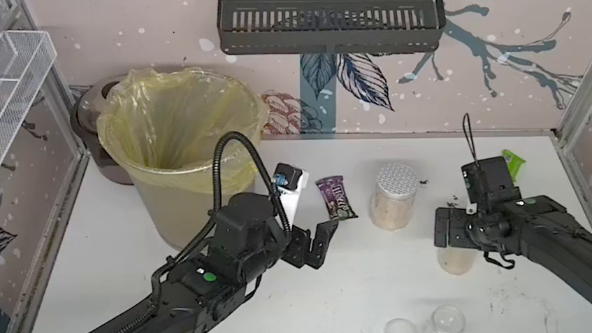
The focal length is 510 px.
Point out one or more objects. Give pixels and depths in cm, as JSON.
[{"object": "grey metal bowl", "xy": [84, 114], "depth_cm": 105.3}, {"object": "white wire shelf", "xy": [5, 71], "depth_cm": 92.1}, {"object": "black hanging basket", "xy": [277, 19], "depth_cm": 108.4}]
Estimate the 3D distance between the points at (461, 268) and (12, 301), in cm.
89.0
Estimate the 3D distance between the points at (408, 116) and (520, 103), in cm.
26.4
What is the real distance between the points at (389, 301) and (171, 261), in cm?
48.2
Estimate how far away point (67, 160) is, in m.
1.249
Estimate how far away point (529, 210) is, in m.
0.656
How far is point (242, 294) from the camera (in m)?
0.637
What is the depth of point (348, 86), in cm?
118.5
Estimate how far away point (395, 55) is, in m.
1.131
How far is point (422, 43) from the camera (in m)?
0.933
